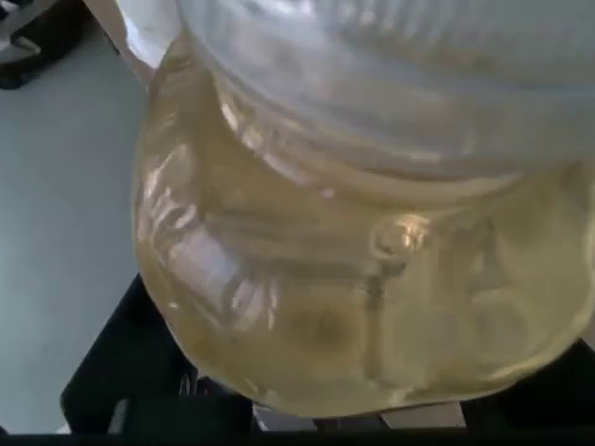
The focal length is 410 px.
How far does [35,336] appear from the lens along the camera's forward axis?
1265 millimetres

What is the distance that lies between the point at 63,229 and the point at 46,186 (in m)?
0.232

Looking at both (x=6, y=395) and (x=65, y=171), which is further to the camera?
(x=65, y=171)

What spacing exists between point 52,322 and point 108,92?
98.2cm

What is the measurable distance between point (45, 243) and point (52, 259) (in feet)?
0.261

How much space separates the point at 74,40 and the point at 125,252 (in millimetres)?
1122

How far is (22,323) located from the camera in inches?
50.83

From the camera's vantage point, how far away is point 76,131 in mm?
1625

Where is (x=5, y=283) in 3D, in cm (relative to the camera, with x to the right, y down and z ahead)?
(-102.0, 21.0, 136.6)

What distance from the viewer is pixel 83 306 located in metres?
1.286

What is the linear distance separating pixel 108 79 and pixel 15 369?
3.955 ft

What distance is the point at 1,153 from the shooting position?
5.388 feet

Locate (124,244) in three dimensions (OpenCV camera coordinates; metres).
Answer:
(-0.590, 0.074, 1.360)

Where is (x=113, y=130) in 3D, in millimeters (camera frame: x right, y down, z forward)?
(-741, -373, 1600)

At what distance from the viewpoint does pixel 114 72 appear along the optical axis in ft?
5.749

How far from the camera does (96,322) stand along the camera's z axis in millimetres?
1252

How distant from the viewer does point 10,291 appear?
53.11 inches

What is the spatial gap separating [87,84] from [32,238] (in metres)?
0.734

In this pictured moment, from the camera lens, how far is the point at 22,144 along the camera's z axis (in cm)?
164.4
